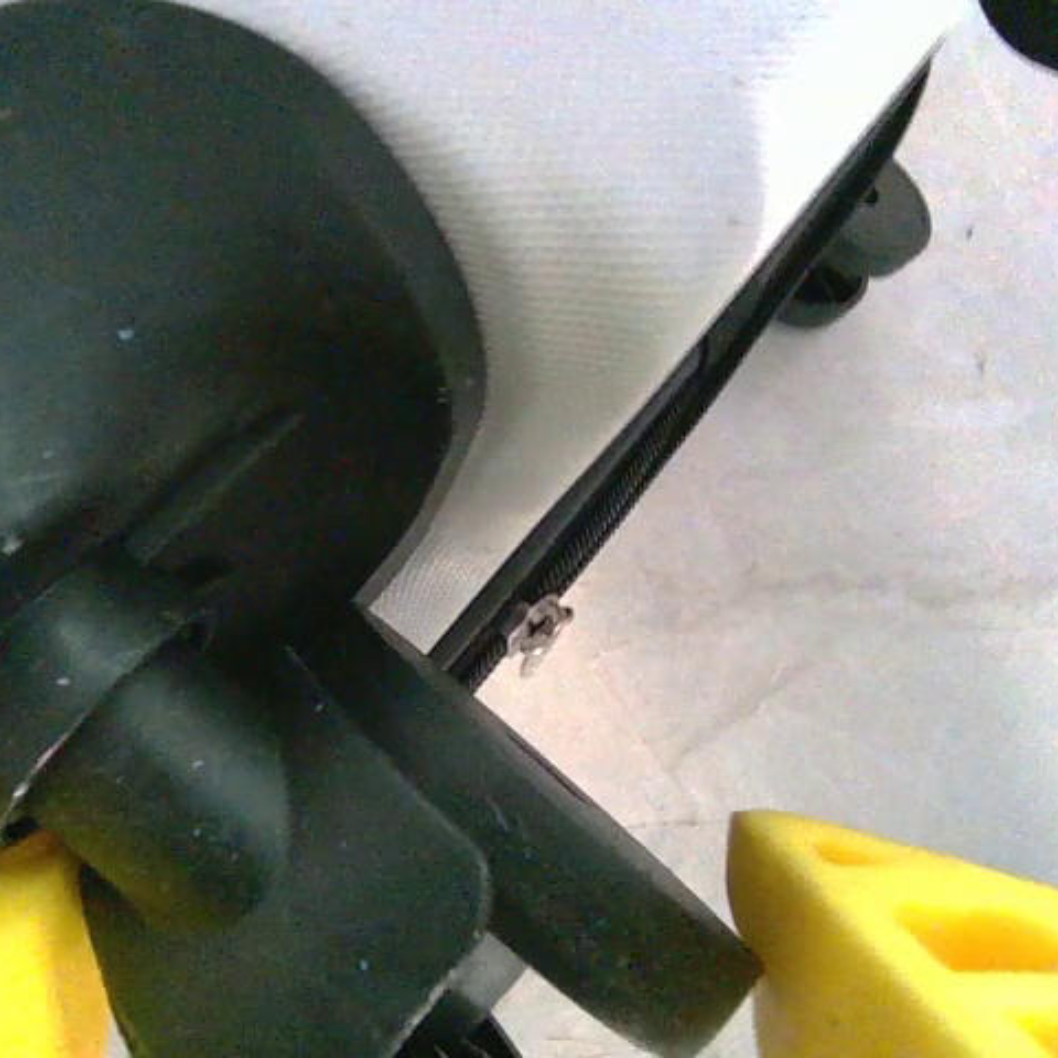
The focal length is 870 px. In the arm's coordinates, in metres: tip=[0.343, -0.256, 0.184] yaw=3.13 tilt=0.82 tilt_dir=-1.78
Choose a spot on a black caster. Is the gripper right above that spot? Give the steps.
Black caster: at (887, 225)
Spot straight below the gripper: (429, 859)
Offset right in the picture ≈ 0.185 m
Offset up in the picture ≈ 0.197 m
Picture right, in the arm's axes = (cos(yaw), sin(yaw)) = (cos(3.13), sin(3.13)) = (-1.000, 0.012)
Picture up, in the arm's axes = (-sin(yaw), cos(yaw)) = (-0.012, -1.000)
Move = offset right × picture right + offset up × picture up = 0.185 × (-1.000, 0.012) + 0.197 × (-0.012, -1.000) = (-0.187, -0.195) m
New position = tip + move = (0.343, -0.256) + (-0.187, -0.195) = (0.156, -0.451) m
Distance to move = √((-0.187)² + (-0.195)²) = 0.270 m
Lined up (within 0.02 m)? 0.270 ≥ 0.02, so no
